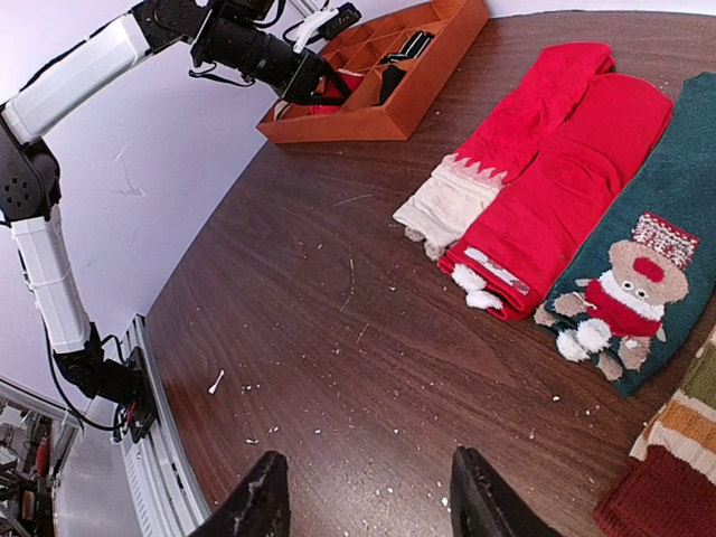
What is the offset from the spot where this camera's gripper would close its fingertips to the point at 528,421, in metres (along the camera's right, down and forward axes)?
(0.095, 0.036, 0.104)

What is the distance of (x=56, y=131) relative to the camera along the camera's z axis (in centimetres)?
48.9

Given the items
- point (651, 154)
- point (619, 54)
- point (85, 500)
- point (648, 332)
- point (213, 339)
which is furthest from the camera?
point (85, 500)

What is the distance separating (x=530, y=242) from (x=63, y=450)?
1071mm

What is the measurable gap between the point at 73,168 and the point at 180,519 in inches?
23.31

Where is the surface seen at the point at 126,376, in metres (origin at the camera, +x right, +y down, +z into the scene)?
(-0.359, 0.168, 0.485)

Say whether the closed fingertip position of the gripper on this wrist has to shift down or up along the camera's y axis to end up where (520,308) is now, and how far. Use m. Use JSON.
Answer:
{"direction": "up", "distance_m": 0.028}

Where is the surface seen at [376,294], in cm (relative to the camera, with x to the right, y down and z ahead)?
(1.1, 2.5, 32.1)

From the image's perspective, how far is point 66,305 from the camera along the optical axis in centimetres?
37.7

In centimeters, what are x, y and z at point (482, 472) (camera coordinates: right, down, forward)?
(2.8, 4.8, 7.6)

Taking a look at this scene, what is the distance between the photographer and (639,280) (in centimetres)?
18.5

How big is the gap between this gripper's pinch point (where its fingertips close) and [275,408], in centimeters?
25.6

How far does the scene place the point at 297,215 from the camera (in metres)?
0.471

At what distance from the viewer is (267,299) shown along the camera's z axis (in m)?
0.417

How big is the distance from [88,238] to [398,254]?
600 millimetres

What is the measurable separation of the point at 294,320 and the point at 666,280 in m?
0.316

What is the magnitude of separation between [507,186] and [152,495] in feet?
1.703

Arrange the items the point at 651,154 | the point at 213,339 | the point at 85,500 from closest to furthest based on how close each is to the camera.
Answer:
1. the point at 651,154
2. the point at 213,339
3. the point at 85,500

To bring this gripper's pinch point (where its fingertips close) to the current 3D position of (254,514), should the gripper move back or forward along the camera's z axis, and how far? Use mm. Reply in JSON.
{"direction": "back", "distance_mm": 25}

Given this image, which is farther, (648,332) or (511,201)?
(511,201)

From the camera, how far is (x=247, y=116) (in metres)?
0.702

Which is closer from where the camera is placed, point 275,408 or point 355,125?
point 275,408

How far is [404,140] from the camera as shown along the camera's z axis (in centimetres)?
41.4

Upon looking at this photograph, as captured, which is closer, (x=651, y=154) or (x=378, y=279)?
(x=651, y=154)

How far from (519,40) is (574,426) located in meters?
0.429

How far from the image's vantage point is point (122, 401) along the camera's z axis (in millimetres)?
478

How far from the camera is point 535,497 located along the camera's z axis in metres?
0.169
